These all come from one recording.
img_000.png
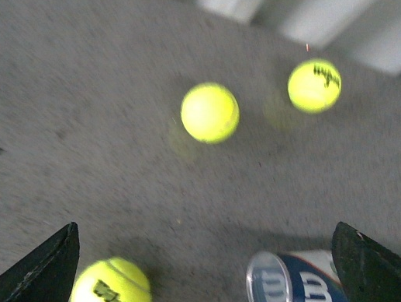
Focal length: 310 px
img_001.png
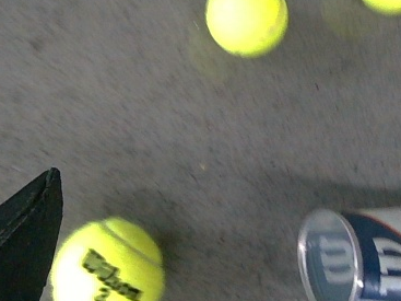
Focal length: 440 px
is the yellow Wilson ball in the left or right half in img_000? left
